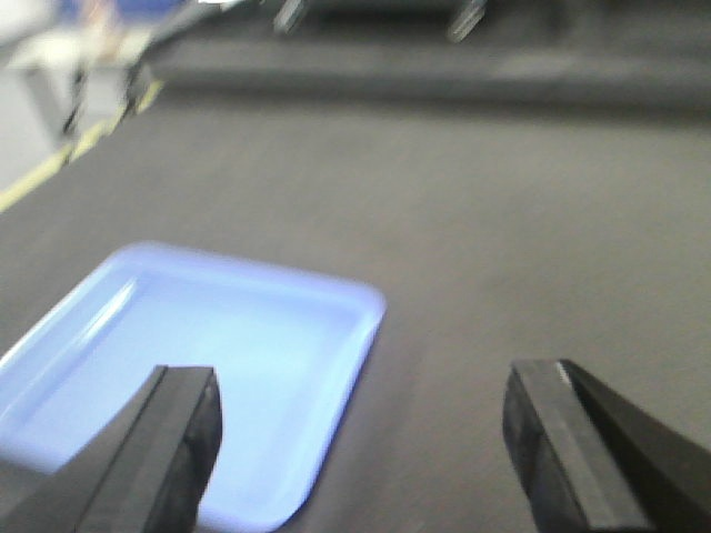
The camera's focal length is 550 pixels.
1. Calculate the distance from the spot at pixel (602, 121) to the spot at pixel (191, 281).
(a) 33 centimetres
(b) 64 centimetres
b
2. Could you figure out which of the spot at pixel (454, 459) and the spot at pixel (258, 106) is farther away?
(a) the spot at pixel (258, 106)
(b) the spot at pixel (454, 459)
a
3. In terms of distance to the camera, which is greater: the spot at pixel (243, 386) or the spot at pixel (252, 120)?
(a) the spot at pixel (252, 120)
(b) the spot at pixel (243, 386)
a
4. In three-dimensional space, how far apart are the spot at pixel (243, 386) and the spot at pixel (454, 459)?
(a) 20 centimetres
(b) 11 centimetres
a
